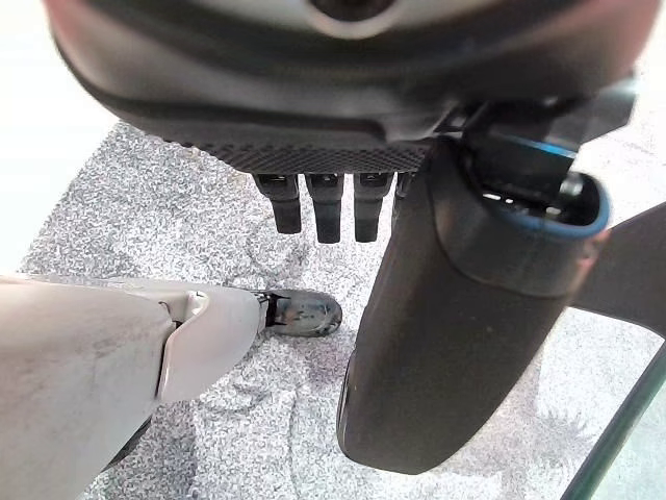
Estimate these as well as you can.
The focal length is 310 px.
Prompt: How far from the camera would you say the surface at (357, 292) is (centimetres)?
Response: 51.7 centimetres from the camera.

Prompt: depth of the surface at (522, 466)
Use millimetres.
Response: That's 506 millimetres.

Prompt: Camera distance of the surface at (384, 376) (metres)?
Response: I'd say 0.064 metres.

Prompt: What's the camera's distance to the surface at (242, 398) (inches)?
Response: That's 18.5 inches.

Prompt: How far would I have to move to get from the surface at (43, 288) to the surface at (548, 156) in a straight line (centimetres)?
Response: approx 14.7 centimetres

